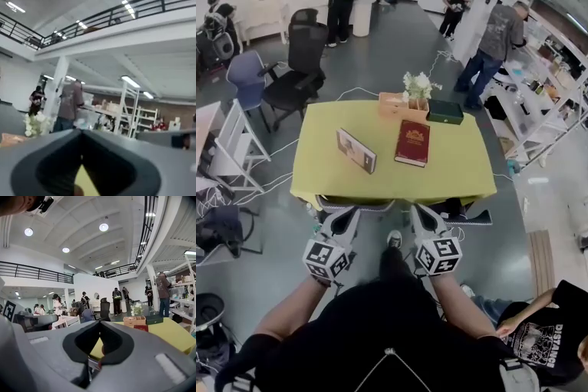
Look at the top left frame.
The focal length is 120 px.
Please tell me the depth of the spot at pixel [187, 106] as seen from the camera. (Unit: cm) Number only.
623.2
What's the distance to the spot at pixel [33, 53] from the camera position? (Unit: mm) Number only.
4666
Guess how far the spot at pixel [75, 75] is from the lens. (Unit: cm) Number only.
539.6
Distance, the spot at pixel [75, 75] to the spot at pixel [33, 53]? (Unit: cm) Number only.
212.9
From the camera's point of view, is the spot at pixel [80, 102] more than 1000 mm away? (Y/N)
Y
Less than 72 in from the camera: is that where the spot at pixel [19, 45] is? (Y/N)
N
